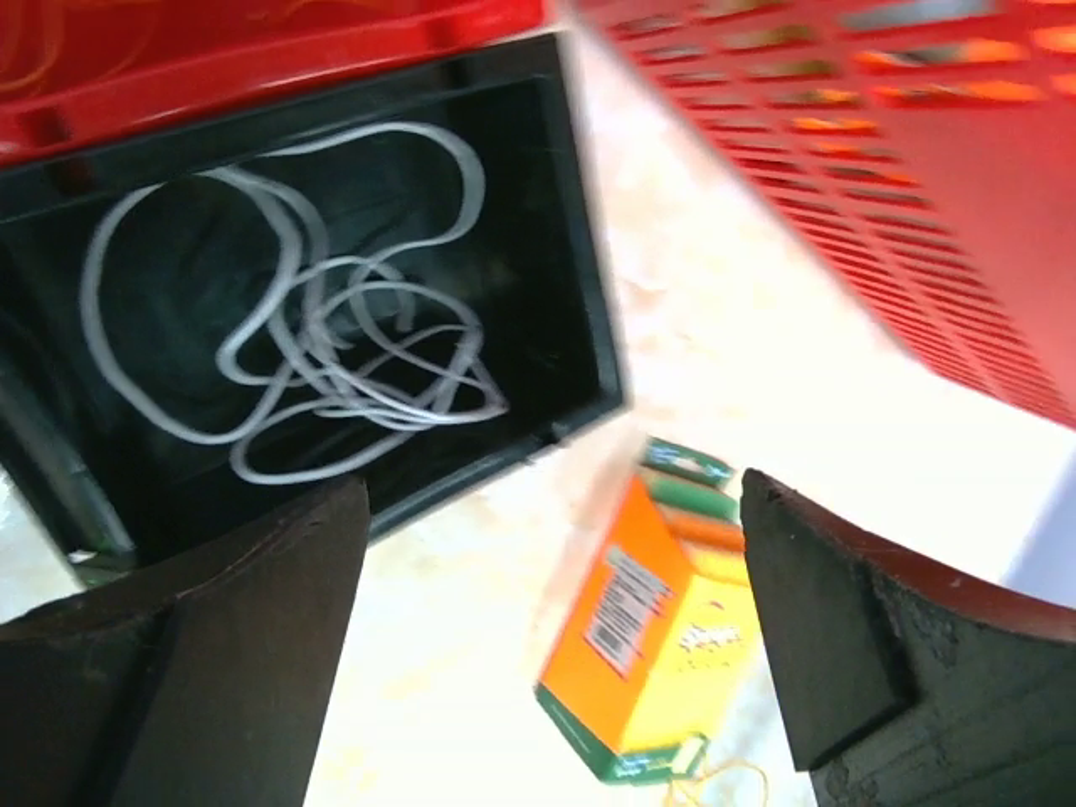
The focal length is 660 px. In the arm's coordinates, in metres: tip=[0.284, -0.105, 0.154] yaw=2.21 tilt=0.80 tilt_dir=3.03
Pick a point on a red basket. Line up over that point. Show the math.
Red basket: at (905, 130)
Spot straight below the gripper: (370, 374)
Error right in the image ~ 0.135 m
Error up in the image ~ 0.081 m
Image right, in the arm's axes = (cos(yaw), sin(yaw)) = (cos(2.21), sin(2.21)) = (-0.597, 0.803)
Image up, in the arm's axes = (-sin(yaw), cos(yaw)) = (-0.803, -0.597)
Move = error right * image right + error up * image up = 0.135 * (-0.597, 0.803) + 0.081 * (-0.803, -0.597) = (-0.146, 0.060) m
New position = tip + move = (0.284, -0.105) + (-0.146, 0.060) = (0.138, -0.045) m
Distance to move = sqrt((-0.146)**2 + 0.060**2) = 0.158 m
Lined up before the move (within 0.02 m)? 0.158 >= 0.02, so no
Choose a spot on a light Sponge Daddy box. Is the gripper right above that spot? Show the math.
Light Sponge Daddy box: at (651, 656)
Spot straight below the gripper: (370, 374)
Error right in the image ~ 0.106 m
Error up in the image ~ -0.145 m
Image right, in the arm's axes = (cos(yaw), sin(yaw)) = (cos(2.21), sin(2.21)) = (-0.597, 0.803)
Image up, in the arm's axes = (-sin(yaw), cos(yaw)) = (-0.803, -0.597)
Move = error right * image right + error up * image up = 0.106 * (-0.597, 0.803) + (-0.145) * (-0.803, -0.597) = (0.053, 0.172) m
New position = tip + move = (0.284, -0.105) + (0.053, 0.172) = (0.337, 0.067) m
Distance to move = sqrt(0.053**2 + 0.172**2) = 0.180 m
Lined up (within 0.02 m)? 0.180 >= 0.02, so no
